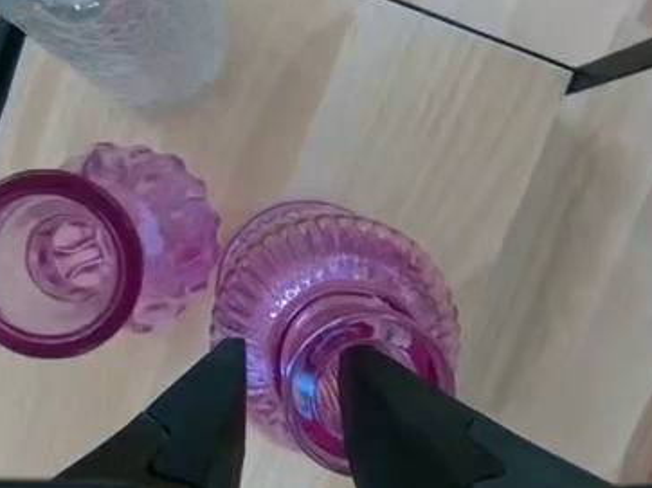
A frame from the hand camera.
[request] How far is it from the fingertips to the small pink ribbed vase at (334,285) (centimeters)? No need to be exact. Tell me briefly.
[reply] Something like 2 centimeters.
